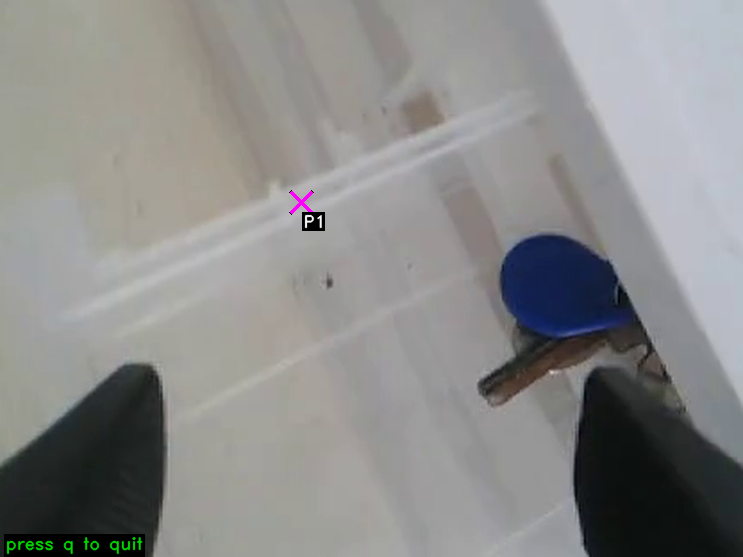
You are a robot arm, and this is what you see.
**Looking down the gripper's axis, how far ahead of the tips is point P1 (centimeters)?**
28.5

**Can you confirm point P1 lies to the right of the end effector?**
no

